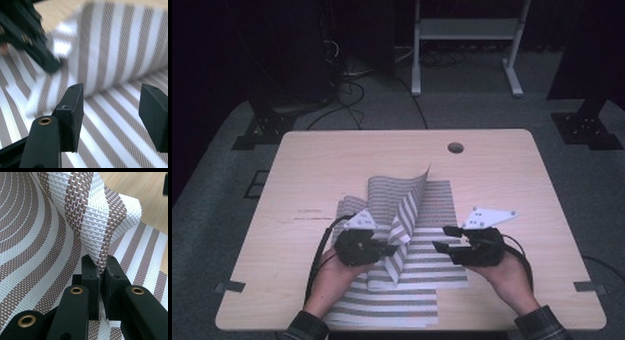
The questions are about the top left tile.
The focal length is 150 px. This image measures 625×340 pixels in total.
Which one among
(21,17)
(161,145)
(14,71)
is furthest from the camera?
(14,71)

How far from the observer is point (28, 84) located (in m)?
0.247

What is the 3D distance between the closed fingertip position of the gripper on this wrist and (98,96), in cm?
10.4

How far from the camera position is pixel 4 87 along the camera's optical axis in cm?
24.8

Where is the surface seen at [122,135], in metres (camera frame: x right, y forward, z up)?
(0.046, 0.177, -0.061)

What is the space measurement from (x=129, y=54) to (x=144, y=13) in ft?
0.155

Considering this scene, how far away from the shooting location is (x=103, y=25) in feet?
0.507

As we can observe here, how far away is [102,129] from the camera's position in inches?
7.29

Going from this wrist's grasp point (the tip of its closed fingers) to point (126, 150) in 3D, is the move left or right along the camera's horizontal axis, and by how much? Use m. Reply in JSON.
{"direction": "right", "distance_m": 0.029}

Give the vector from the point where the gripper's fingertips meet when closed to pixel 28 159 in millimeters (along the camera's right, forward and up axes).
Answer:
(-37, -59, -18)

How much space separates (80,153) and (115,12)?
0.156 metres

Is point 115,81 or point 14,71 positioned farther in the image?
point 14,71

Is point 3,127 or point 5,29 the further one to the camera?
point 3,127

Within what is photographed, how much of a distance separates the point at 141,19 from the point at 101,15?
0.151ft

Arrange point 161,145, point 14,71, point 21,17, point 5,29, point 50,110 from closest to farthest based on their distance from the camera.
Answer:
point 161,145, point 5,29, point 21,17, point 50,110, point 14,71

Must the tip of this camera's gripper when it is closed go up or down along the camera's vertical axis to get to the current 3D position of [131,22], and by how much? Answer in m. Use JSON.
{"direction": "up", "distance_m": 0.073}

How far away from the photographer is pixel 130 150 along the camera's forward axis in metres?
0.166

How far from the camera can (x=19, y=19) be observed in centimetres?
18.4

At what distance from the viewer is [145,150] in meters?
0.163

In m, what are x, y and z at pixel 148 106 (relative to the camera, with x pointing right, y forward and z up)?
(0.039, 0.088, -0.013)

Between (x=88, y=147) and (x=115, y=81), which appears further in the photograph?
(x=115, y=81)

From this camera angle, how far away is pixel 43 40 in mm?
183

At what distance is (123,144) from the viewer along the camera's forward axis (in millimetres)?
170

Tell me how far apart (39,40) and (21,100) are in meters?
0.098

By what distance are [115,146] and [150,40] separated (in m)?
0.131

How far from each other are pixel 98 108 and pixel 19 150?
5.68 inches

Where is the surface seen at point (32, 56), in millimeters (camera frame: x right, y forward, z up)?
(-59, 183, 32)
